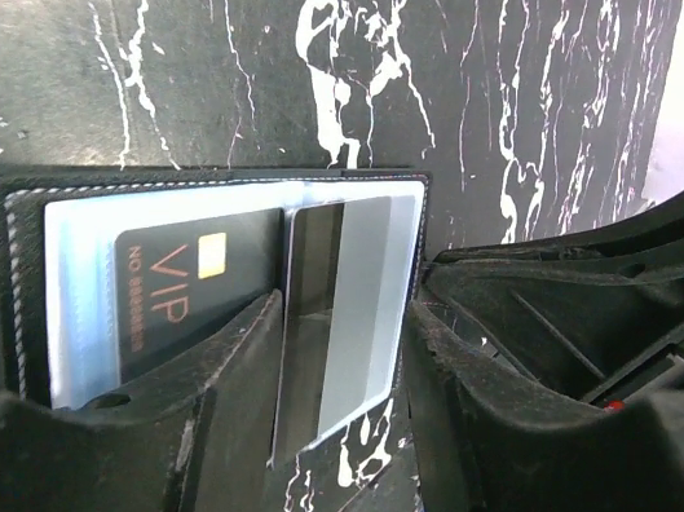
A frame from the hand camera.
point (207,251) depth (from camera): 0.130 metres.
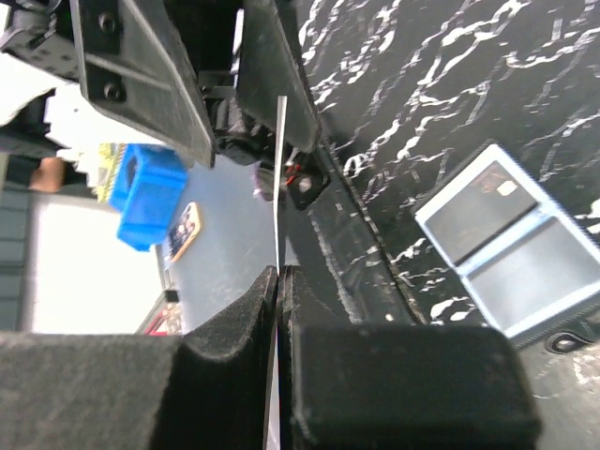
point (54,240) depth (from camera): 2.215 metres.
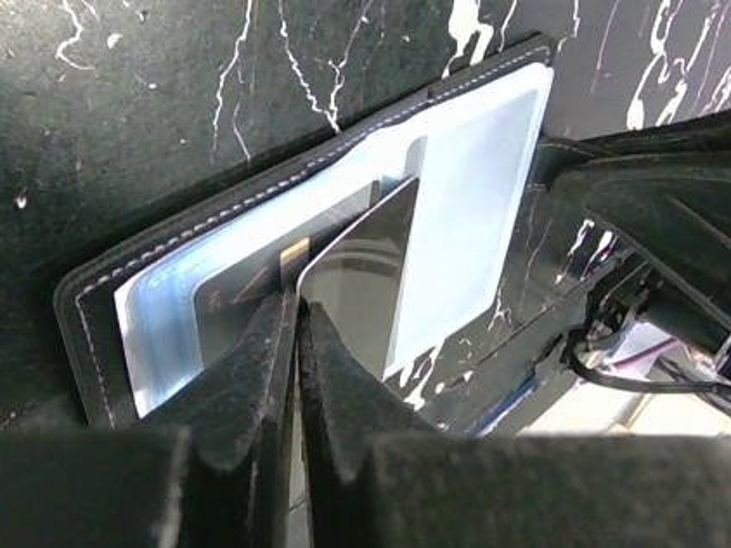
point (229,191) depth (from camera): 0.135 metres.
